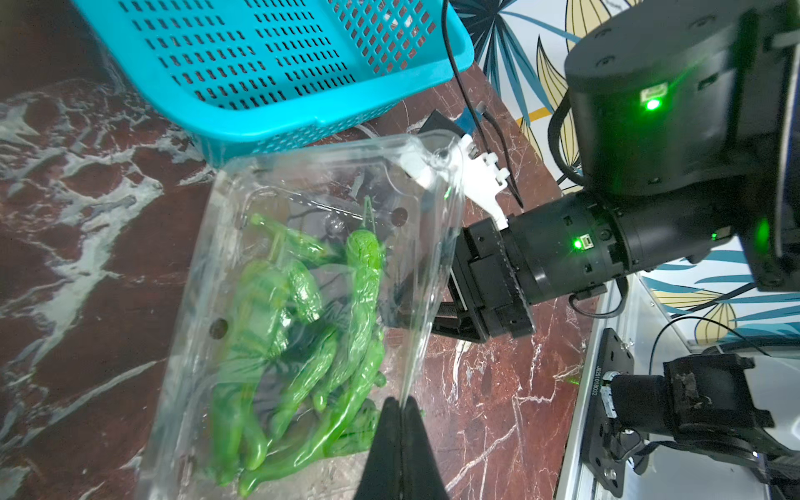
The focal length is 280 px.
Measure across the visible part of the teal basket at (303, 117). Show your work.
True span ≈ 19.6 cm
Opposite edges: (131, 82), (445, 82)
Apparent span = 445 - 131 = 314 px
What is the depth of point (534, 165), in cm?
48.5
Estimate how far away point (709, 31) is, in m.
0.10
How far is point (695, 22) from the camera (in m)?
0.10
